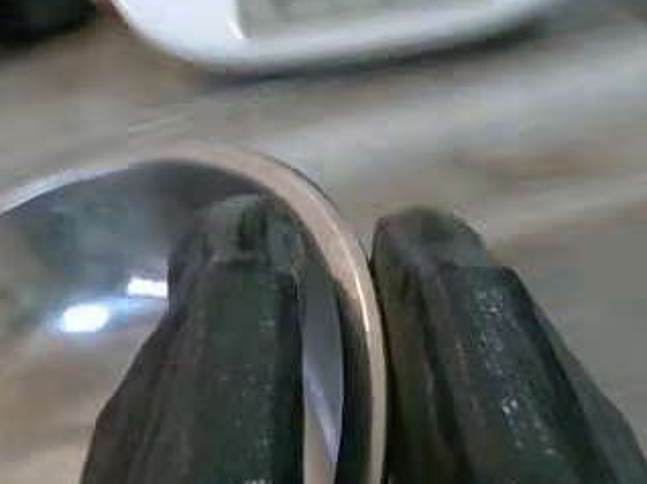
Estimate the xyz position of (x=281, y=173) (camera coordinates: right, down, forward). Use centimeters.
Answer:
(-0.7, -1.1, 12.9)

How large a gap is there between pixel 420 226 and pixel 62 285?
118mm

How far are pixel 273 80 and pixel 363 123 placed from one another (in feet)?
0.245

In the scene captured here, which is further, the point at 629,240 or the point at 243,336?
the point at 629,240

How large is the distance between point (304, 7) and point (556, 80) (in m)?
0.116

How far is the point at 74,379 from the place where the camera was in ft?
0.591

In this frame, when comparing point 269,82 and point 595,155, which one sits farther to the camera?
point 269,82

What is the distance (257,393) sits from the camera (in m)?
0.067

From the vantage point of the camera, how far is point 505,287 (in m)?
0.079

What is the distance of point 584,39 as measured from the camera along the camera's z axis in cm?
38.2

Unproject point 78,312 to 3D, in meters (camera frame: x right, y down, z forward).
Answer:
(-0.056, 0.016, 0.187)

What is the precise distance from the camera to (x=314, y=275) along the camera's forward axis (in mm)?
107

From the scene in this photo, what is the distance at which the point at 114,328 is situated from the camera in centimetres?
18.5

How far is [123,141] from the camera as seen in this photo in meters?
0.373

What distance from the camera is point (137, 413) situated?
0.067 metres

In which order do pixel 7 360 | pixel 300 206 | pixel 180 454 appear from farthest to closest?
pixel 7 360
pixel 300 206
pixel 180 454

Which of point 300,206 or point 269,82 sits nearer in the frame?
point 300,206

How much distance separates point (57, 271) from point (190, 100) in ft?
0.743

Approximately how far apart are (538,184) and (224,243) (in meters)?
0.214

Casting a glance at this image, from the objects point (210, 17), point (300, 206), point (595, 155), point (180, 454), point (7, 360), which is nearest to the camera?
point (180, 454)

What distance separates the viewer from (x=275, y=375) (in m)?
0.069

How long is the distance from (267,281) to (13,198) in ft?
0.413

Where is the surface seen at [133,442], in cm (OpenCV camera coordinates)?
(-1.5, 1.6, 6.4)
